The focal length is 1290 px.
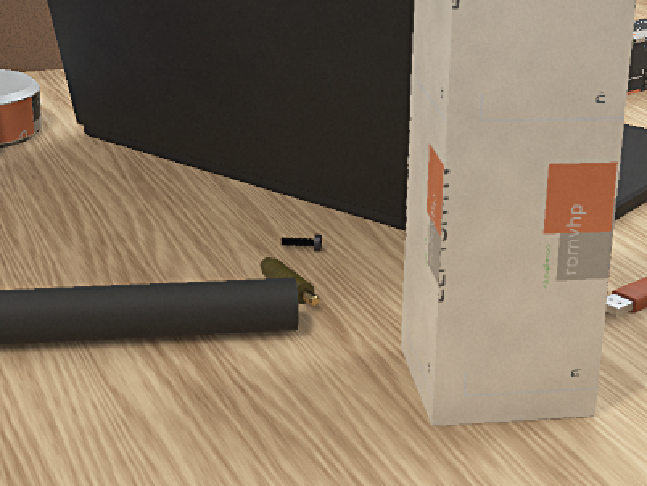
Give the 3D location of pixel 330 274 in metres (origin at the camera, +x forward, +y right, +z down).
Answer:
(0.668, 0.004, 0.016)

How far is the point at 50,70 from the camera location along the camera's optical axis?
3.393 ft

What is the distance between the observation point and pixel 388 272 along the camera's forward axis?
0.671 m

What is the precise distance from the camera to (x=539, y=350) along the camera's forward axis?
0.519m

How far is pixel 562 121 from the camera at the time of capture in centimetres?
48.3

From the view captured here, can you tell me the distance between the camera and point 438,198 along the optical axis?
1.631 feet

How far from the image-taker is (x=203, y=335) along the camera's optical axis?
60.2 centimetres

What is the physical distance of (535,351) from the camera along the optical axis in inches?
20.45

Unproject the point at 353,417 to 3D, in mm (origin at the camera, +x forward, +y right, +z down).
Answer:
(534, 12, 72)

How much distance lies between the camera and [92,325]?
0.581 metres

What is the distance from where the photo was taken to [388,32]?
659mm
